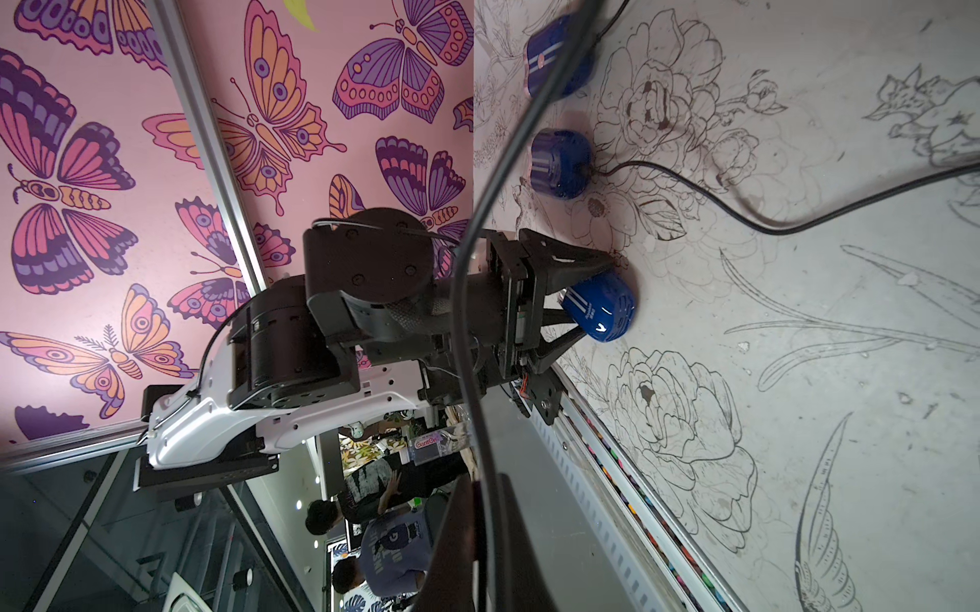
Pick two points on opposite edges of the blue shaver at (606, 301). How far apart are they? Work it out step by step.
Physical size ≈ 5.0 cm
Endpoints: (579, 326), (626, 283)
Size in the image = sqrt((626 - 579)^2 + (326 - 283)^2) = 64 px
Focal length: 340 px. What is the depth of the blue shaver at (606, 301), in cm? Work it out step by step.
Distance = focal length * physical size / size in the image = 340 * 5.0 / 64 = 26.6 cm
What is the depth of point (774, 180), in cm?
17.5
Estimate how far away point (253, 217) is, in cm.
59.1
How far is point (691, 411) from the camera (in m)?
0.245
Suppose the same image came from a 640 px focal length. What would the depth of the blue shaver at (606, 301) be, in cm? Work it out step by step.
Distance = focal length * physical size / size in the image = 640 * 5.0 / 64 = 50.0 cm
